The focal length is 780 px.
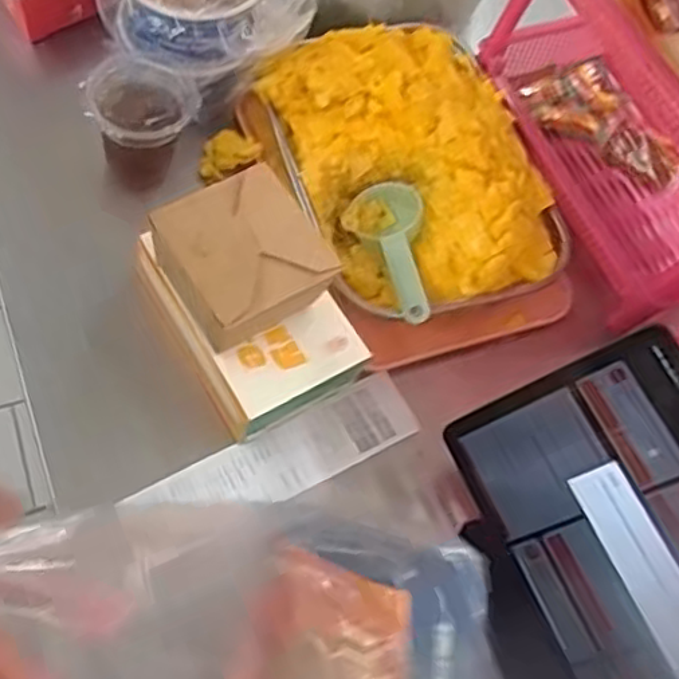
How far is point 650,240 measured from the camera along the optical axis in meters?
0.79

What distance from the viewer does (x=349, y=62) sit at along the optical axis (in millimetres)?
686

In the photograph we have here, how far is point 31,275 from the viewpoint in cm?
103.1

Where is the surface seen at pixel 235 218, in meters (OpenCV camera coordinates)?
(-0.073, -0.085, 0.529)

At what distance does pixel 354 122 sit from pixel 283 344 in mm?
206

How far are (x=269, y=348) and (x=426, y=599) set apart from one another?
8.81 inches

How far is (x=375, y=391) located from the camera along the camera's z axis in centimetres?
65.2

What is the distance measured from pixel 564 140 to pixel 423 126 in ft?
0.61

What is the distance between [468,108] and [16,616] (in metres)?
0.55

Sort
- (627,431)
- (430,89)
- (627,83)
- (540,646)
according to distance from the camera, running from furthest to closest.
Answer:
(627,83), (430,89), (540,646), (627,431)

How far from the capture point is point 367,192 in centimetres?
68.3

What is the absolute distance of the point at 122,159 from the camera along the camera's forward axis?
2.045ft

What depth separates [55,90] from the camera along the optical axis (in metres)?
0.87

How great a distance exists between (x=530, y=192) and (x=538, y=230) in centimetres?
3.2

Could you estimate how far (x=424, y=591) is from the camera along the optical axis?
1.365 ft

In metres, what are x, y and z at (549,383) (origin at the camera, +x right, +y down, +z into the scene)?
(0.134, 0.026, 0.569)

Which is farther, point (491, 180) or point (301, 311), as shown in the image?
point (491, 180)

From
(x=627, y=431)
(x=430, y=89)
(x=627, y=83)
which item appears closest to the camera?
(x=627, y=431)

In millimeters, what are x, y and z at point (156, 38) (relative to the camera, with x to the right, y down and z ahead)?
(-148, -244, 595)

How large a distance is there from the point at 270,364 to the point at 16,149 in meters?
0.58

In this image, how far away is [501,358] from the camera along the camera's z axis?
0.73 m

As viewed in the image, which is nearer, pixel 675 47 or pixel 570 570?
pixel 570 570

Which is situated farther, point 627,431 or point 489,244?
point 489,244
